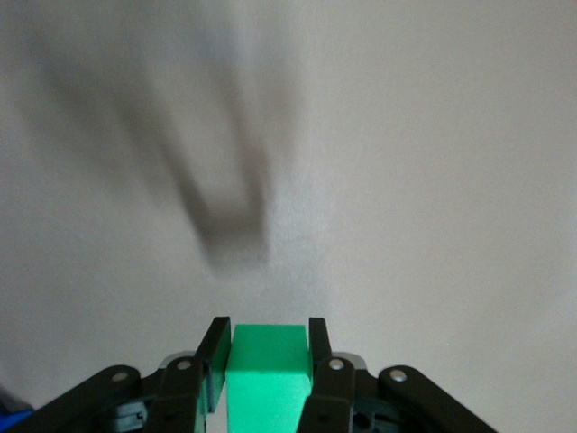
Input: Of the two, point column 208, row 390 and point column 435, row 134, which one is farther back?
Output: point column 435, row 134
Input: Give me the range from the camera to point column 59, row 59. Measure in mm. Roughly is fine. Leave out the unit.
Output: 159
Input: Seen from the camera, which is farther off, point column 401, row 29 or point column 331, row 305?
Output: point column 331, row 305
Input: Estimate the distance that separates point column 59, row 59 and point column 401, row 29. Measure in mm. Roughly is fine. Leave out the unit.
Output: 163
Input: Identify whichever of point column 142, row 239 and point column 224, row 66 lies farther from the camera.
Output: point column 142, row 239
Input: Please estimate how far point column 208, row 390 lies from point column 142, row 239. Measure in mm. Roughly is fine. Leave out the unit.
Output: 114
